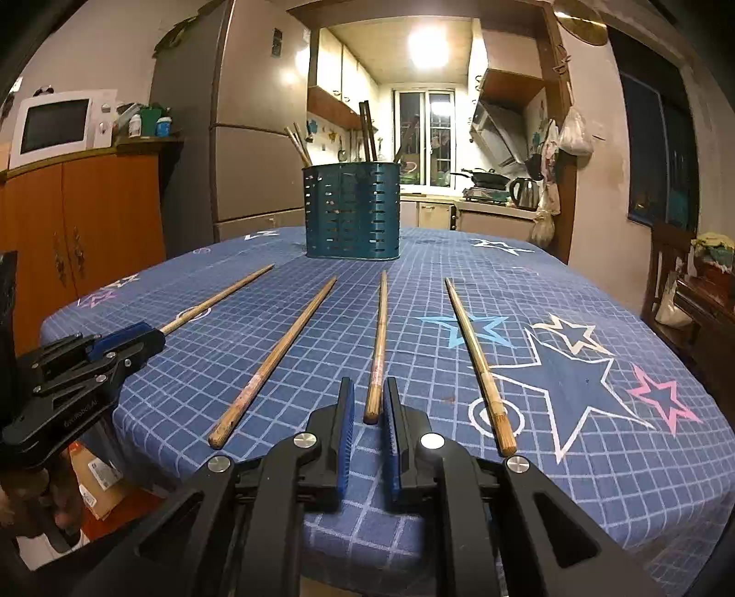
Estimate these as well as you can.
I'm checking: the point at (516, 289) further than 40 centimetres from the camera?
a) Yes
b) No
b)
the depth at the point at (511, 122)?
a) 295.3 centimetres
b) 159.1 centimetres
b)
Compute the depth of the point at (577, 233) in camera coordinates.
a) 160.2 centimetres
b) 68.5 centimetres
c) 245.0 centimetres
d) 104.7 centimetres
d)
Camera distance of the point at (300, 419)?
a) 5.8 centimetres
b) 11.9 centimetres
b)
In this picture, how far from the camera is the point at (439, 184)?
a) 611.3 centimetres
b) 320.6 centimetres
b)
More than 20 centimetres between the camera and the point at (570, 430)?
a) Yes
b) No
b)
